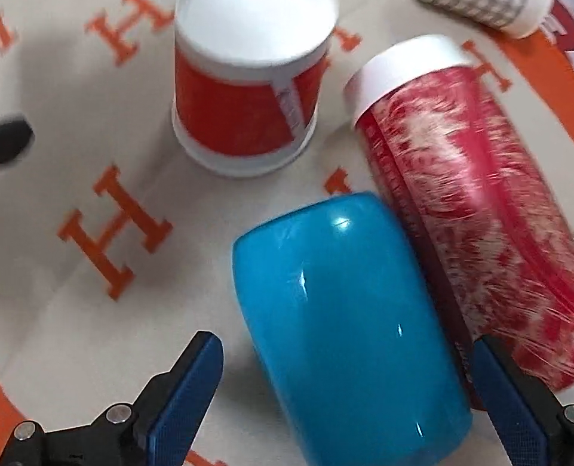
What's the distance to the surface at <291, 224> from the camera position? 121 mm
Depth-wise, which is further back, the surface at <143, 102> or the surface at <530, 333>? the surface at <143, 102>
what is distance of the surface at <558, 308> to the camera 106 mm
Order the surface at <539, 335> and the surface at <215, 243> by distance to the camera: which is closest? the surface at <539, 335>
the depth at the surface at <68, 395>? 153 mm
